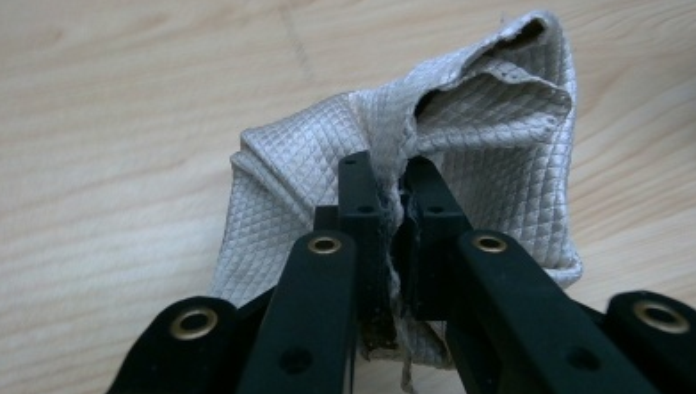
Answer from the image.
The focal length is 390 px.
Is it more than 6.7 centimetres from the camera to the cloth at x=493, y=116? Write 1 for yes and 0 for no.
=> 1
